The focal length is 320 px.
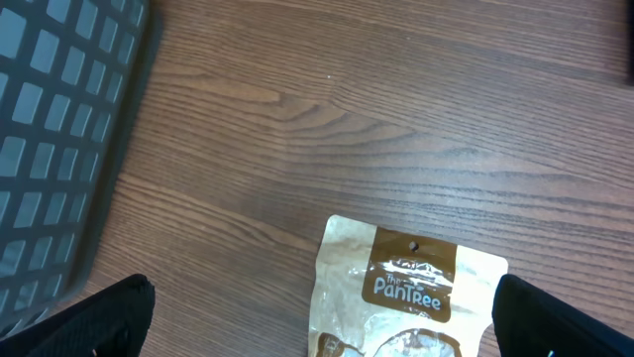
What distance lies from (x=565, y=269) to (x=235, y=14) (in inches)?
15.09

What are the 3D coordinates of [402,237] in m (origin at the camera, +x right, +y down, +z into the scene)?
(0.074, 0.051, 0.284)

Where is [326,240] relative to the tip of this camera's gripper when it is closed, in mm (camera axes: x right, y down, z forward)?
(8, 22, 199)

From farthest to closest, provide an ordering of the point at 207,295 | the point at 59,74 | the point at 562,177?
the point at 207,295
the point at 562,177
the point at 59,74

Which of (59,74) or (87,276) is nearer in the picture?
(59,74)

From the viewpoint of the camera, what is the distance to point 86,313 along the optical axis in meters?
0.069

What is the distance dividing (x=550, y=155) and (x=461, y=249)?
11.0 cm

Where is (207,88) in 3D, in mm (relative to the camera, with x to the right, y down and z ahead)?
(-112, -92, 325)

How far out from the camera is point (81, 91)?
0.838 ft

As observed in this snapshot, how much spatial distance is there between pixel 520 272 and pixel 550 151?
106 millimetres

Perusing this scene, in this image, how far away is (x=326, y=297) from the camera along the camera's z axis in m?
0.289

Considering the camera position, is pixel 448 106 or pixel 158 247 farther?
pixel 158 247

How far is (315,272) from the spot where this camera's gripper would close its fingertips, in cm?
20.4

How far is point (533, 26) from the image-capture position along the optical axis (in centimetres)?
28.3

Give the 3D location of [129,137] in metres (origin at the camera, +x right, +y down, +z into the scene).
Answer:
(-0.196, -0.044, 0.332)

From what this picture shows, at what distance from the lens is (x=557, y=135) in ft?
0.894

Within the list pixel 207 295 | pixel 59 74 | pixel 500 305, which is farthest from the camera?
pixel 207 295

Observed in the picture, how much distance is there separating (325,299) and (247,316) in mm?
76

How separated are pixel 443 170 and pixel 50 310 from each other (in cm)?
37.9

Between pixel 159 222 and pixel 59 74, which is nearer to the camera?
pixel 59 74

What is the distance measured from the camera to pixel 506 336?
8.2 centimetres

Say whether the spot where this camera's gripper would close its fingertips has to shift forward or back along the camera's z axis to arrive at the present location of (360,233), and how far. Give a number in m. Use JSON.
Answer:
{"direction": "forward", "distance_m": 0.195}

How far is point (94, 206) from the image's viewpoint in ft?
1.008

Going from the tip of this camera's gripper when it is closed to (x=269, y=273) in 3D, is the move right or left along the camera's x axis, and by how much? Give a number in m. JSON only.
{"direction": "left", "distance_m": 0.044}

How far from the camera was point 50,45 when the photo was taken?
0.221m

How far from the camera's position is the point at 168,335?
12.11 inches

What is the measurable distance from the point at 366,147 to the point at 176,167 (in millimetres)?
188
